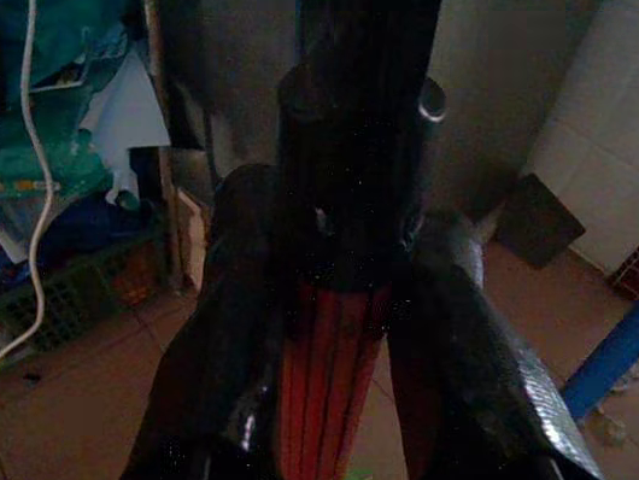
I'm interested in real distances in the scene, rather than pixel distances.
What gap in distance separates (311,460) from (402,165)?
0.082 m

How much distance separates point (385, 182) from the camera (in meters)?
0.065

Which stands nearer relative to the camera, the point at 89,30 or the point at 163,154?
the point at 89,30

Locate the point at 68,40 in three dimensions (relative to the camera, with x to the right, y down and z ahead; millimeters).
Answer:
(-319, -253, 596)

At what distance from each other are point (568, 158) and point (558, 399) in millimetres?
1122

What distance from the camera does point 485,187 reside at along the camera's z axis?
97.8 centimetres

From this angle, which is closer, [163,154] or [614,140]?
[163,154]

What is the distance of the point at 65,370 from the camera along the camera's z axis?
819mm

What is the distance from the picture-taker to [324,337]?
8.7cm

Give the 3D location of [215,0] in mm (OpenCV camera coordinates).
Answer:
(-127, -292, 580)

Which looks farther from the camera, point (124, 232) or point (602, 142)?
point (602, 142)

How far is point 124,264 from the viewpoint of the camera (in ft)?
2.592

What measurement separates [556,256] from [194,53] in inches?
34.74

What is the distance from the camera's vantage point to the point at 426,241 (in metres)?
0.085

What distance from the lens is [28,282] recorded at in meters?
0.674

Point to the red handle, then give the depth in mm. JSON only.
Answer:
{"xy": [327, 380], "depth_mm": 97}

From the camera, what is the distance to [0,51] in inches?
21.26
